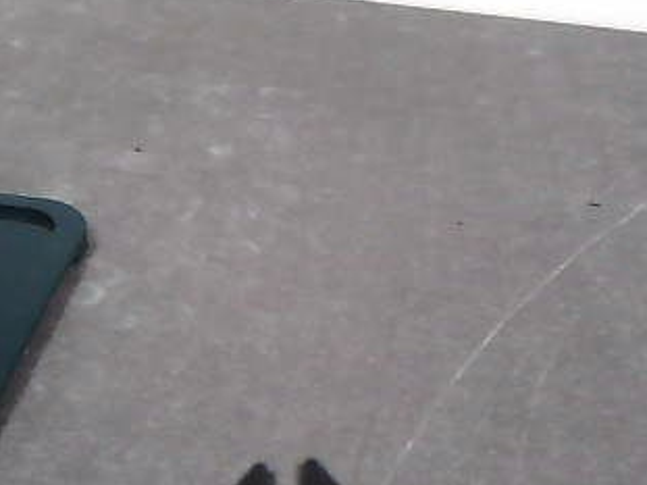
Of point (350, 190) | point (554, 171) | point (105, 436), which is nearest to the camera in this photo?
point (105, 436)

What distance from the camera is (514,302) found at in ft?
1.25

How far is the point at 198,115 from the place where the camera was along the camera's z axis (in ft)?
1.65

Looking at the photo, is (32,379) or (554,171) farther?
(554,171)

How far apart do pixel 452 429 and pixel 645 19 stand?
496mm

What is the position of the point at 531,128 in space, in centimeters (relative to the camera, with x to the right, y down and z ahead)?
(11.7, -6.5, 53.9)

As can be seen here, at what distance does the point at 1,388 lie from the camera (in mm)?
290

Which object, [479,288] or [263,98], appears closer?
[479,288]

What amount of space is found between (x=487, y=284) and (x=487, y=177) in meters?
0.10

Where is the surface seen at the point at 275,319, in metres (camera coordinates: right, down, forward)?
(-0.018, 0.029, 0.352)

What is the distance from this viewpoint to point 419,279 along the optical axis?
0.39 metres

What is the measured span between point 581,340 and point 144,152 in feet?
0.73

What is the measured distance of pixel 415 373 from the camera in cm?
33.5

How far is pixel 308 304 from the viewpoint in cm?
36.3

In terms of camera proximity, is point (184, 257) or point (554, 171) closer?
point (184, 257)

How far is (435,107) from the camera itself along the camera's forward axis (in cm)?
55.1

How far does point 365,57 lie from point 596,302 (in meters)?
0.27

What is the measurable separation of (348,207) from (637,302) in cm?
13.2

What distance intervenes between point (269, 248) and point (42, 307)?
10.3 centimetres

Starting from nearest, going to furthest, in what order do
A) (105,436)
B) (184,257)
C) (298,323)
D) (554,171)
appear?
(105,436) → (298,323) → (184,257) → (554,171)

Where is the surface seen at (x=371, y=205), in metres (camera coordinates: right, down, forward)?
(0.022, -0.018, 0.441)

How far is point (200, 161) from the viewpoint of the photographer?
45.8cm

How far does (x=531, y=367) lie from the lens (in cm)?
34.7
